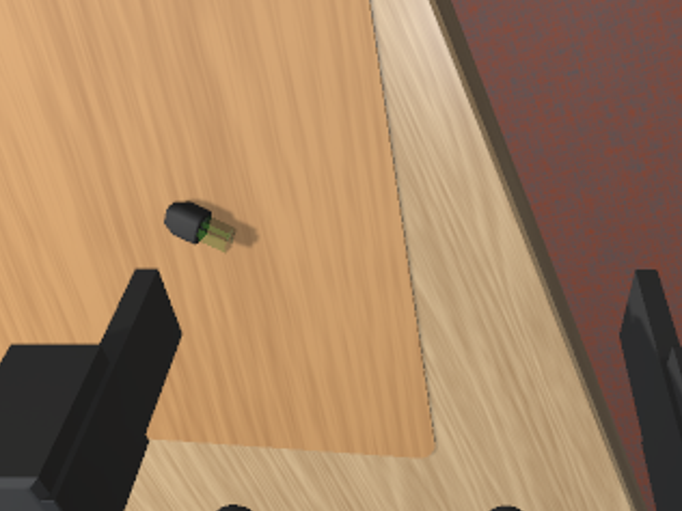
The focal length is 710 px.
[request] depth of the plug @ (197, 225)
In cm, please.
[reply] 35.8 centimeters
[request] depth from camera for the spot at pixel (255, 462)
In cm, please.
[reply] 44.6 centimeters
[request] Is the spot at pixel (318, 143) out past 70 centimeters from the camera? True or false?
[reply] false
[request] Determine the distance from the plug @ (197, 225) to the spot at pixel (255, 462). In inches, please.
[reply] 6.5 inches
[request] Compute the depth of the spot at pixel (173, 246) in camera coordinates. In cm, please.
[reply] 38.7 centimeters
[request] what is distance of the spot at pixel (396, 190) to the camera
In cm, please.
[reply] 32.7 centimeters
